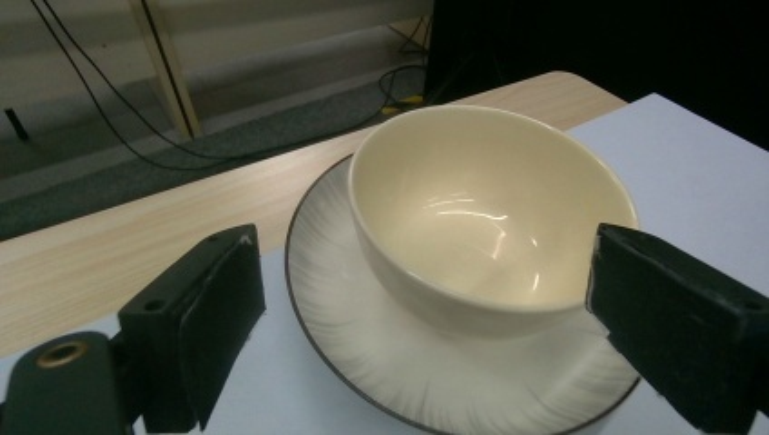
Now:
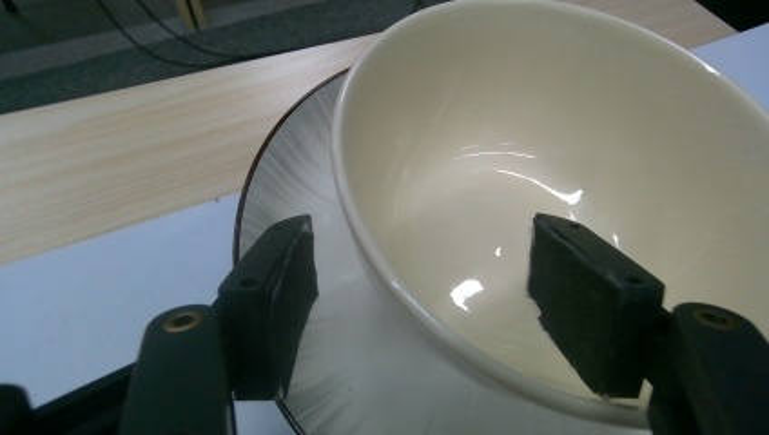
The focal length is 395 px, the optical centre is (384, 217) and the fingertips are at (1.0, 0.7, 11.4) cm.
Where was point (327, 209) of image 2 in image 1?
[342, 253]
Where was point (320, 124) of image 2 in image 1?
[330, 196]
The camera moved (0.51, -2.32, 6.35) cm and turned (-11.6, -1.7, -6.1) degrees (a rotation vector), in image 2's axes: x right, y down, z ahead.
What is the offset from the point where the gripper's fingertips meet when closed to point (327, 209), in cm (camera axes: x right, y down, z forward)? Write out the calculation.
In image 1: (342, 253)
Lens distortion: small
With the camera's turn undone = (342, 253) rotated by (11.6, 1.7, 6.1) degrees = (354, 169)
Disparity in y = 169 − 209 = -40 px
Pixels from centre = 169 − 217 = -48 px
Depth = (focal length × move down − pixels from centre × move ahead) ÷ disparity = (395 × (-2.32) − (-48) × 6.35) ÷ (-40) = (-916.4 − (-304.8)) ÷ (-40) = -611.6 ÷ (-40) = 15.3 cm
Right of the camera = (x − centre x) × depth ÷ focal length = (327 − 384) × 15.3 ÷ 395 = -2.2 cm
Down from the camera = (y − centre y) × depth ÷ focal length = (209 − 217) × 15.3 ÷ 395 = -0.3 cm
From the fingertips = (right, down, depth) − fingertips = (-2.2, -0.3, 15.3) − (1.0, 0.7, 11.4) = (-3.2, -1.0, 3.9) cm
If I closed now, would that point be between the fingertips? no
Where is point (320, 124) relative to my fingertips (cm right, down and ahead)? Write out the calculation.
In image 1: (330, 196)
Lens distortion: small
With the camera's turn undone = (330, 196) rotated by (11.6, 1.7, 6.1) degrees = (347, 109)
Disparity in x = 347 − 320 = 27 px
Pixels from centre = 347 − 384 = -37 px
Depth = (focal length × move right − pixels from centre × move ahead) ÷ disparity = (395 × 0.51 − (-37) × 6.35) ÷ 27 = (201.45 − (-234.95)) ÷ 27 = 436.4 ÷ 27 = 16.2 cm
Right of the camera = (x − centre x) × depth ÷ focal length = (320 − 384) × 16.2 ÷ 395 = -2.6 cm
Down from the camera = (y − centre y) × depth ÷ focal length = (124 − 217) × 16.2 ÷ 395 = -3.8 cm
From the fingertips = (right, down, depth) − fingertips = (-2.6, -3.8, 16.2) − (1.0, 0.7, 11.4) = (-3.6, -4.5, 4.8) cm
If I closed now, would that point be between the fingertips? no
